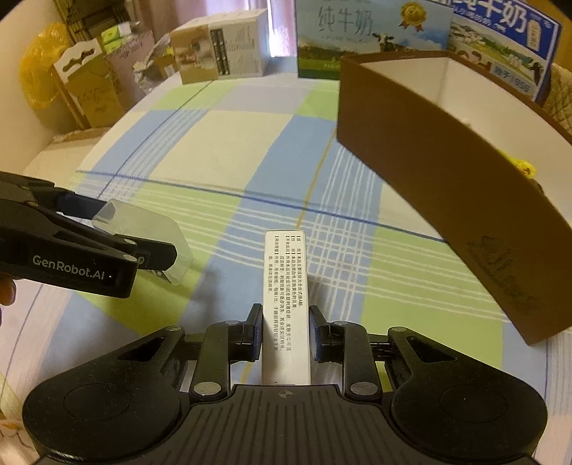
what's the gap in depth from the point at x=403, y=178 to the point at x=384, y=44
Approximately 0.090 meters.
For the log: distance between the point at x=403, y=178 and the point at x=285, y=114?
Approximately 0.215 meters.
Tell me whether the point at x=177, y=316 is closer to the camera than the point at x=241, y=38.
Yes.
What's farther from the viewpoint: the point at x=285, y=114 or the point at x=498, y=298?
The point at x=285, y=114.
